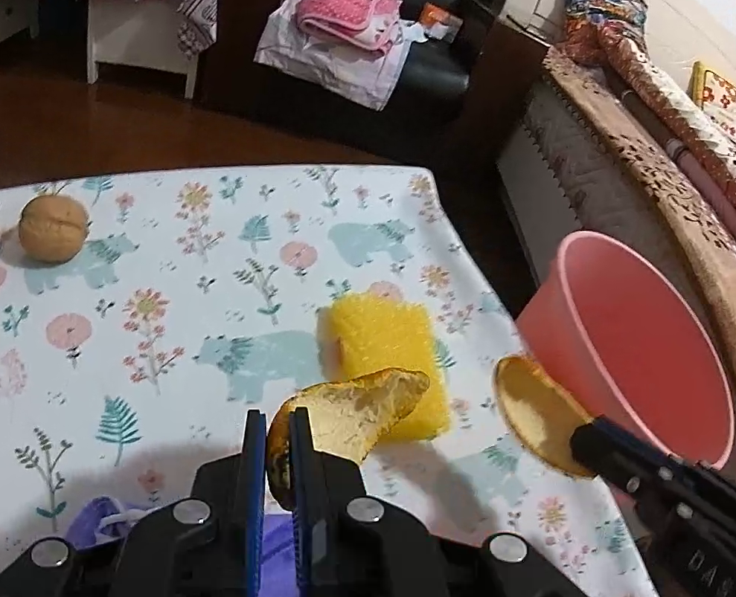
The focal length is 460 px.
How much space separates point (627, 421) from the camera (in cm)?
23.3

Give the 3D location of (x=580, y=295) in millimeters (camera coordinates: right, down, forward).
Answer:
(205, -4, 407)

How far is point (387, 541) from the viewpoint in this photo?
0.071 meters

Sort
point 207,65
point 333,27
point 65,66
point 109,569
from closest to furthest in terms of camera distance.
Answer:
point 109,569 < point 333,27 < point 207,65 < point 65,66

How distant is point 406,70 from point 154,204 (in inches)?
41.78

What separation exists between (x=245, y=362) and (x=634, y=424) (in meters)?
0.223

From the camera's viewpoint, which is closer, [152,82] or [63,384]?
[63,384]

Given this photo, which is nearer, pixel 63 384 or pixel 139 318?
pixel 63 384

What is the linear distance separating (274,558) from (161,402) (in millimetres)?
87

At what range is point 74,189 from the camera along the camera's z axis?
0.748ft

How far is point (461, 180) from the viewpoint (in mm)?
1393

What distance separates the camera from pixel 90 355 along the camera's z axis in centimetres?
18.4

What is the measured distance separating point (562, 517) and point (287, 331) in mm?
186

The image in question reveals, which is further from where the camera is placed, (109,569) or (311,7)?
(311,7)

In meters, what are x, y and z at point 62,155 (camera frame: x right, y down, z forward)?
(-0.770, -0.386, 0.954)

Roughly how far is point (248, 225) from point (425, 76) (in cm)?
105.2

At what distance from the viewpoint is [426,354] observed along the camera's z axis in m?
0.246

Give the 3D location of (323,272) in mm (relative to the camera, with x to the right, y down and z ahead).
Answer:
(-26, -15, 272)

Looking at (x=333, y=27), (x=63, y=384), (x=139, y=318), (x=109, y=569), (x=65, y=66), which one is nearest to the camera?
(x=109, y=569)

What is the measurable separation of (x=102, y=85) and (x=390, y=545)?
5.281 feet

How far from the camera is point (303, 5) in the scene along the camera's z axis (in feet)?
3.375

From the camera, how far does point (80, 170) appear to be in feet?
3.081

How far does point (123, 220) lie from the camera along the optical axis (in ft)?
0.780
